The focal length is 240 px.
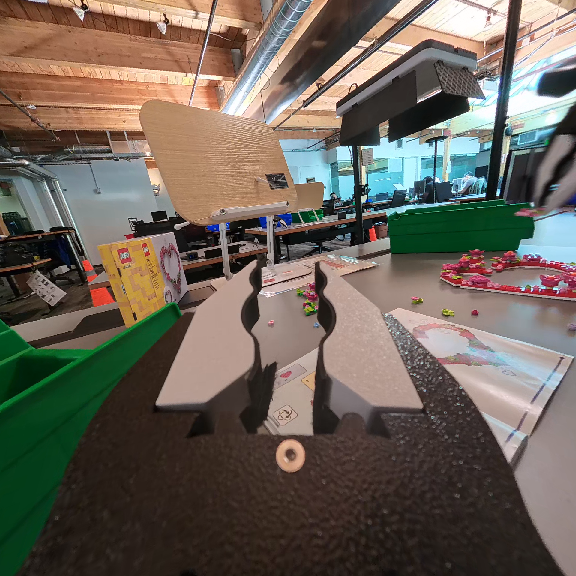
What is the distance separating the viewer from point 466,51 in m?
0.53

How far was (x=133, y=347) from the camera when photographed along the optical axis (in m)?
0.15

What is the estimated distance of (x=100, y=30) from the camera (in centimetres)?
315.8

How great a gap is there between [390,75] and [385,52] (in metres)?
5.42

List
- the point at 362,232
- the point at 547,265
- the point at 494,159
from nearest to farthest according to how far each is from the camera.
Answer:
the point at 547,265
the point at 362,232
the point at 494,159

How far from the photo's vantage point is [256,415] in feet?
0.65

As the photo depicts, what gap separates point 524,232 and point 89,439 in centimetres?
74.3

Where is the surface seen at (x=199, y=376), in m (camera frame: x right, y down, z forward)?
(-0.026, 0.026, 0.069)

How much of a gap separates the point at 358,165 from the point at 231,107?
443.8 centimetres

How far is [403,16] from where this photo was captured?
318.5cm

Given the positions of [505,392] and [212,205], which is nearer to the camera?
[505,392]

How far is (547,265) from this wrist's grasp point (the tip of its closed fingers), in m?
0.52

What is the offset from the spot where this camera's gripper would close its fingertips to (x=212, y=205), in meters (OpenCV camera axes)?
(-0.151, -0.148, 0.329)

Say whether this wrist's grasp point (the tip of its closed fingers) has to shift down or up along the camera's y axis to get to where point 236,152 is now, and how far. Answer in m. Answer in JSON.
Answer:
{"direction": "up", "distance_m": 0.289}

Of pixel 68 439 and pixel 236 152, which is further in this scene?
pixel 236 152

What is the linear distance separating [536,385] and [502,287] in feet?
0.72

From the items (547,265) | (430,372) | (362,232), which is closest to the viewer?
(430,372)

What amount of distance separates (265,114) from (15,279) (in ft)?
16.89

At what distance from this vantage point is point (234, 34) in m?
3.54

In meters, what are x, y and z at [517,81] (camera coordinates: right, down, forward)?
(4.492, -4.035, 4.721)

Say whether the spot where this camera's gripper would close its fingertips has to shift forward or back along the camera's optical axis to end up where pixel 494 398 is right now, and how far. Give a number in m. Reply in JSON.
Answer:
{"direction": "forward", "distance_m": 0.029}

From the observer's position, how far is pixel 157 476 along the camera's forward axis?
0.153 feet

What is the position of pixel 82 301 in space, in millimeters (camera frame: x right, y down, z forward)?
(-2970, 188, 3490)

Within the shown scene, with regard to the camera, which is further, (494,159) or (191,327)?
(494,159)

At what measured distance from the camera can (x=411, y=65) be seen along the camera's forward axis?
1.646 feet

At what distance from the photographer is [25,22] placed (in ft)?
9.40
